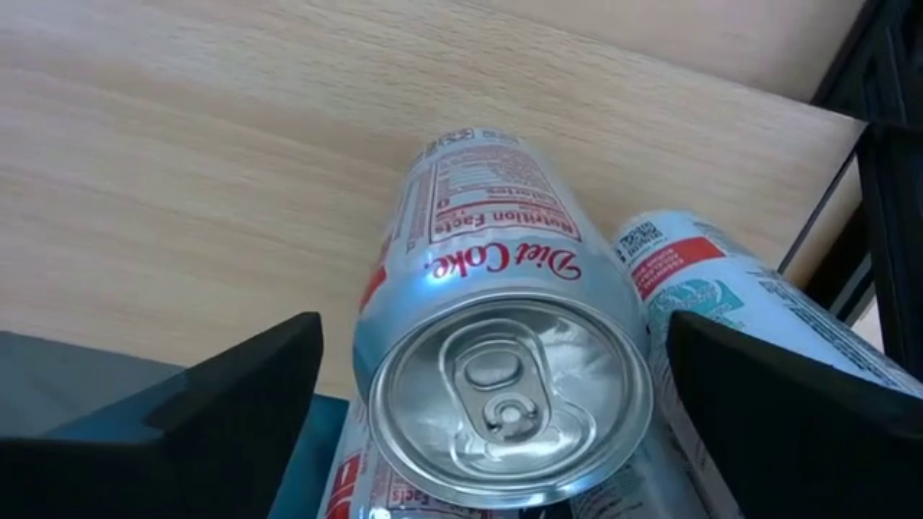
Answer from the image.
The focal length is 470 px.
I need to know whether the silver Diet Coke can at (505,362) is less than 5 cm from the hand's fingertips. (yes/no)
Yes
